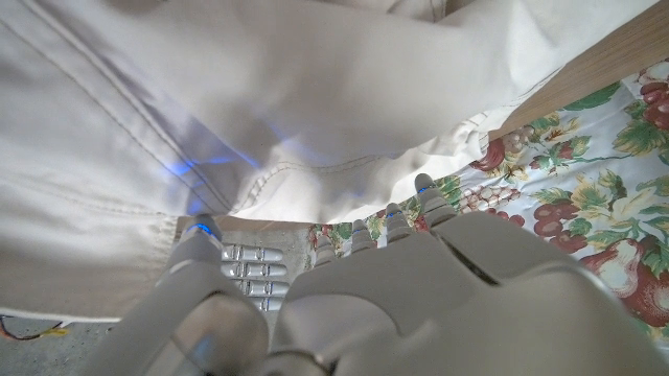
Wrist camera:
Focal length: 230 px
Does the spot at pixel (79, 205) fall at a range of less than 200 millimeters from the camera? Return a boolean.
Answer:
true
Q: distance between the spot at pixel (127, 243) and the spot at pixel (514, 123)? Roughly is fine.
Answer:
478 millimeters
Looking at this photo, what's the depth of the spot at pixel (104, 295)? Roughly is fine.
Answer:
136 millimeters
What's the distance between the spot at pixel (104, 295) and the spot at pixel (98, 330)? Roughly is fine.
Answer:
619 millimeters
What's the camera's distance to the spot at pixel (123, 282)? Roughly is fine.
Answer:
146 millimeters
How distant is the spot at pixel (123, 282) from the spot at pixel (79, 205)? Roughly is fine.
Answer:
50 millimeters
